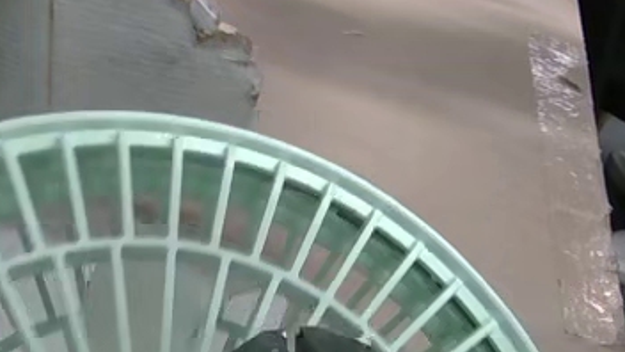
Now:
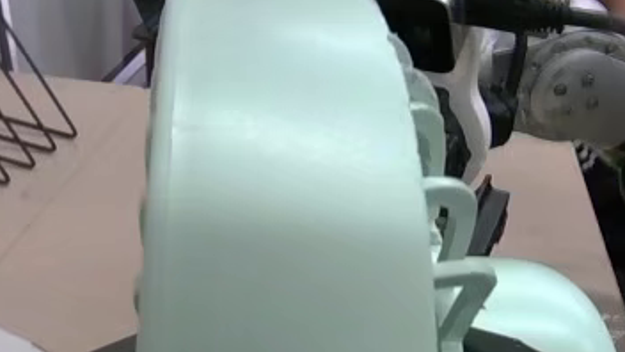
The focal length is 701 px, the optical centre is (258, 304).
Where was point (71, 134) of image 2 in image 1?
out of view
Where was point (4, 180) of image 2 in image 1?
out of view
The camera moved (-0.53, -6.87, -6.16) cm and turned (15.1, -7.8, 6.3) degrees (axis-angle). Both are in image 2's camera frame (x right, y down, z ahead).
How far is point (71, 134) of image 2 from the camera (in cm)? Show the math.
In image 1: out of view, so can't triangulate
Depth by eye ≈ 57.1 cm
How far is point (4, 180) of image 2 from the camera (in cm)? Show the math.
In image 1: out of view, so can't triangulate
Depth by eye ≈ 50.8 cm
